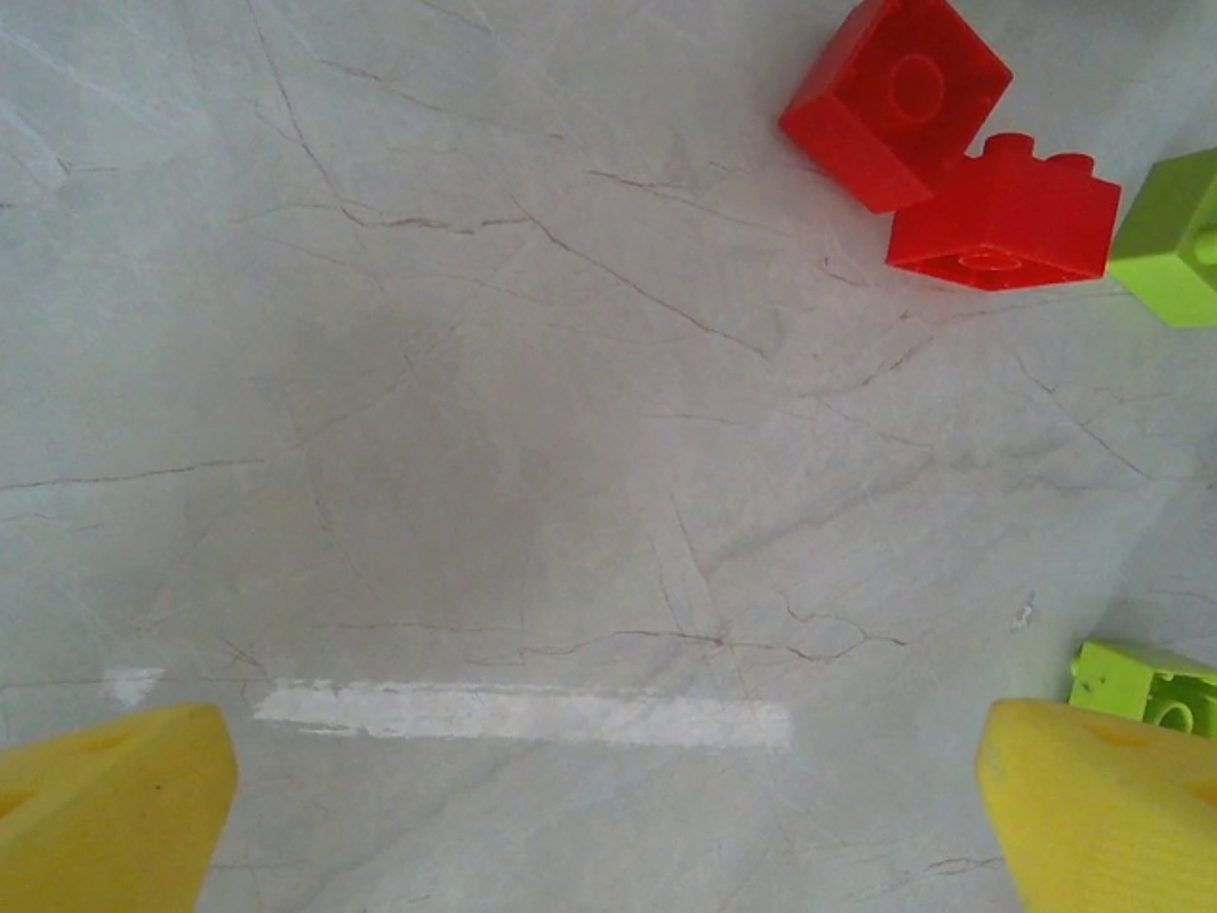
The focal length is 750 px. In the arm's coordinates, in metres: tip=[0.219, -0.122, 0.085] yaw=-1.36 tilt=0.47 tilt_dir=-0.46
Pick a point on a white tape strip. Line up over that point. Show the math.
White tape strip: pixel (523, 714)
Going straight down, the gripper lands at: (501, 597)
Gap right in the image: about 0.004 m
Gap up in the image: about -0.028 m
Image right, in the arm's axes = (cos(yaw), sin(yaw)) = (cos(-1.36), sin(-1.36)) = (0.209, -0.978)
Image up, in the arm's axes = (-sin(yaw), cos(yaw)) = (0.978, 0.209)
Move = gap right * image right + gap up * image up = 0.004 * (0.209, -0.978) + (-0.028) * (0.978, 0.209) = (-0.027, -0.010) m
Target = tip + move = (0.219, -0.122) + (-0.027, -0.010) = (0.192, -0.132) m
Length of the move = sqrt((-0.027)^2 + (-0.010)^2) = 0.029 m
Lined up to begin with (within 0.02 m)? 0.029 >= 0.02, so no
